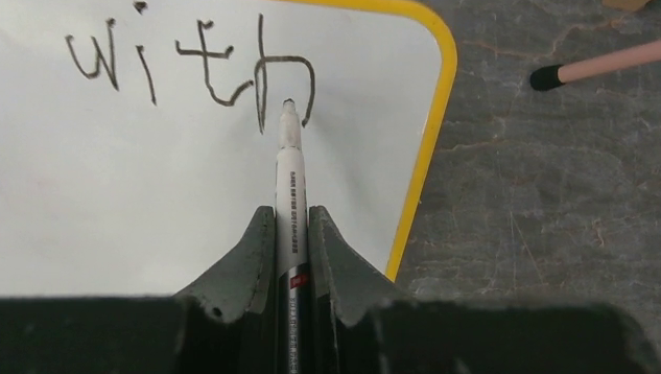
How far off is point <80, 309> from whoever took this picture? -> 32 mm
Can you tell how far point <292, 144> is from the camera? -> 157 mm
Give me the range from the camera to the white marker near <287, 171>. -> 145 mm
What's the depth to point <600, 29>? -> 408 mm
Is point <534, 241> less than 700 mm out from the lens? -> yes
